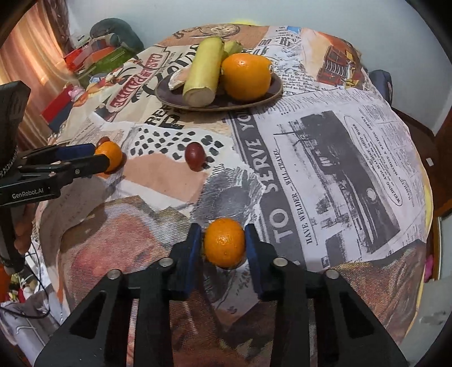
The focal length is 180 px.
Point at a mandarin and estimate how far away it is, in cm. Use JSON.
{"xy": [225, 243], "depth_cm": 10.5}
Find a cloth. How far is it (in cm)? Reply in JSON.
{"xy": [325, 158], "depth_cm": 15.5}
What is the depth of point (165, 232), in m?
0.135
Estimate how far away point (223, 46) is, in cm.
17.2
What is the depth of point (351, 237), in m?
0.113
